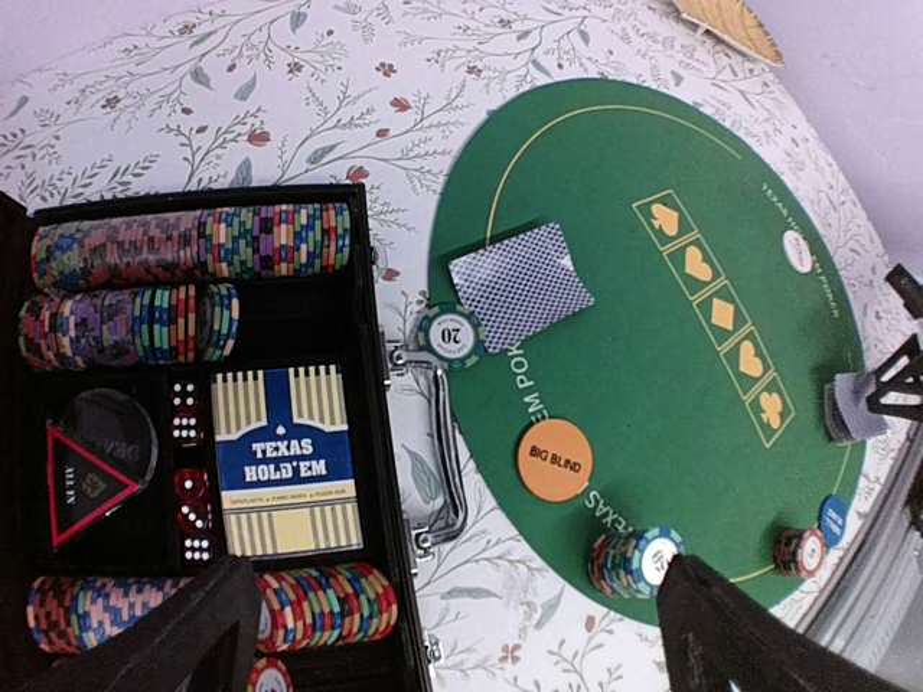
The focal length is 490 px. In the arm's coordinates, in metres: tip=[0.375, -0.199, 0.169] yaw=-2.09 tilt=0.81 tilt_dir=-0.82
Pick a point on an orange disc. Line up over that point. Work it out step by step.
Orange disc: pixel (555, 454)
Spot straight below the gripper: (378, 537)
Gap right in the picture ≈ 0.107 m
Gap up in the picture ≈ 0.043 m
Picture right, in the arm's axes = (cos(yaw), sin(yaw)) = (cos(-2.09), sin(-2.09)) = (-0.496, -0.868)
Picture up, in the arm's axes = (-sin(yaw), cos(yaw)) = (0.868, -0.496)
Move = gap right × picture right + gap up × picture up = 0.107 × (-0.496, -0.868) + 0.043 × (0.868, -0.496) = (-0.016, -0.114) m
Target = tip + move = (0.375, -0.199) + (-0.016, -0.114) = (0.359, -0.313) m
Distance to move = √((-0.016)² + (-0.114)²) = 0.115 m
Lined up before moving (within 0.02 m)? 0.115 ≥ 0.02, so no
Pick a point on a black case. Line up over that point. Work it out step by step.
Black case: pixel (315, 320)
Spot straight below the gripper: (378, 537)
Gap right in the picture ≈ -0.034 m
Gap up in the picture ≈ 0.108 m
Picture right, in the arm's axes = (cos(yaw), sin(yaw)) = (cos(-2.09), sin(-2.09)) = (-0.496, -0.868)
Picture up, in the arm's axes = (-sin(yaw), cos(yaw)) = (0.868, -0.496)
Move = gap right × picture right + gap up × picture up = -0.034 × (-0.496, -0.868) + 0.108 × (0.868, -0.496) = (0.111, -0.024) m
Target = tip + move = (0.375, -0.199) + (0.111, -0.024) = (0.486, -0.223) m
Distance to move = √(0.111² + (-0.024)²) = 0.114 m
Lined up before moving (within 0.02 m)? 0.114 ≥ 0.02, so no
